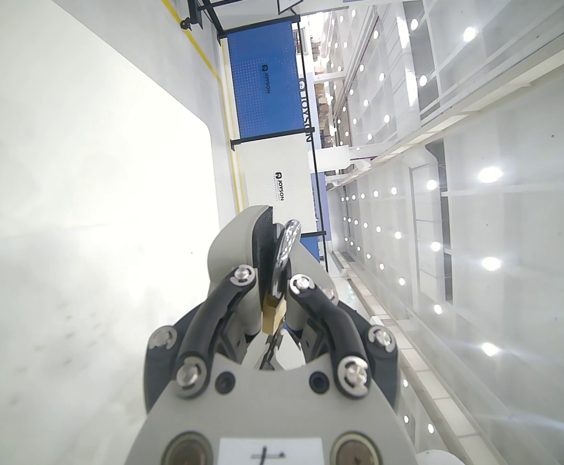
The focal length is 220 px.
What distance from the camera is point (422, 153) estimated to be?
229.39 inches

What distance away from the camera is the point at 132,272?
0.29 metres

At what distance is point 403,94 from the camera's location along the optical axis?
228.10 inches

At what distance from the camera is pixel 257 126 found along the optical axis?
2931 mm

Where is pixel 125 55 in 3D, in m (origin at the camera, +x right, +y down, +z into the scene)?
(-0.895, -1.017, 1.162)

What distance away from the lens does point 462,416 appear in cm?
532.9

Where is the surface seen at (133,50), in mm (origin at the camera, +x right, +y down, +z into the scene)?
(-885, -1083, 1212)

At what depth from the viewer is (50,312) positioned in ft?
0.61

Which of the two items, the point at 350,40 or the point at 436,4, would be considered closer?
the point at 436,4

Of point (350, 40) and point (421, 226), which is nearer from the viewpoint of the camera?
point (421, 226)

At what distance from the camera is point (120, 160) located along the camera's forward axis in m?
0.28

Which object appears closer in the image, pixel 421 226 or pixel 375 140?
pixel 421 226

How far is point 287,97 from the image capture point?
279.8 centimetres

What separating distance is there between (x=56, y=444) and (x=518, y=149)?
567.2cm

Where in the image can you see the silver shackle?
[287, 249]

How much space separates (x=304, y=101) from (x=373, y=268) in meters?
7.68

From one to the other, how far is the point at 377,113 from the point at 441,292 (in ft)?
18.57

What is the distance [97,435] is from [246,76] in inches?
135.50
